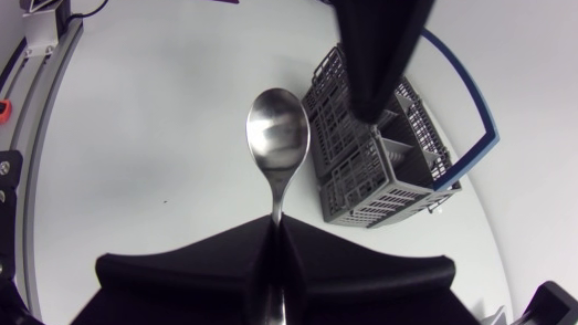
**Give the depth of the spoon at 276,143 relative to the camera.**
Close to 109 millimeters.

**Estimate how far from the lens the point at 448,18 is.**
The camera is 570 millimeters from the point at 448,18.

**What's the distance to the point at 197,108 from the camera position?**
Estimated at 303 millimeters.

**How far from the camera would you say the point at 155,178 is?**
It's 234 millimeters away.

